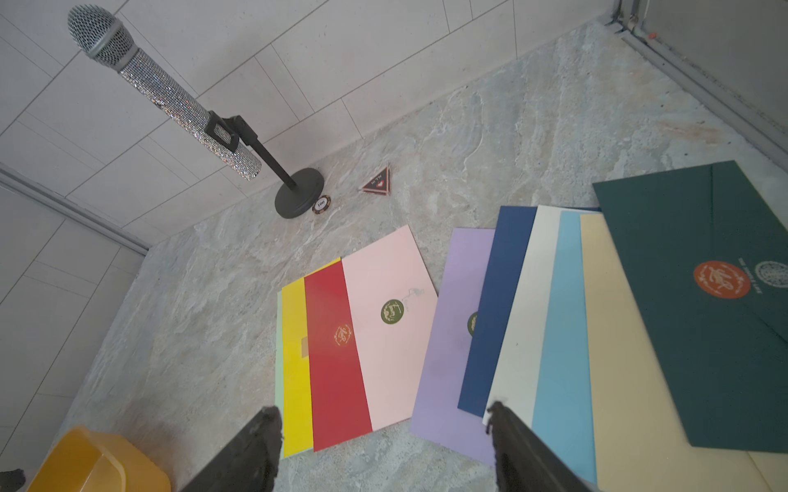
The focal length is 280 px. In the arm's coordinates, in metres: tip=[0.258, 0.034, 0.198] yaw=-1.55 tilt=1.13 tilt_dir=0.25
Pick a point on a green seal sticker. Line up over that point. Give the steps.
Green seal sticker: at (392, 311)
Spot straight below the gripper: (480, 447)
Gap right in the picture ≈ -0.078 m
Gap up in the picture ≈ 0.132 m
Picture right, in the arm's axes = (cos(yaw), sin(yaw)) = (cos(-1.55), sin(-1.55)) = (0.021, -1.000)
Picture up, in the arm's axes = (-sin(yaw), cos(yaw)) = (1.000, 0.021)
Move = gap right × picture right + gap up × picture up = -0.078 × (0.021, -1.000) + 0.132 × (1.000, 0.021) = (0.130, 0.081) m
Target = tip + move = (0.258, 0.034) + (0.130, 0.081) = (0.388, 0.115) m
Length of the move = √(0.130² + 0.081²) = 0.153 m
Lined up before the move (within 0.02 m)? 0.153 ≥ 0.02, so no
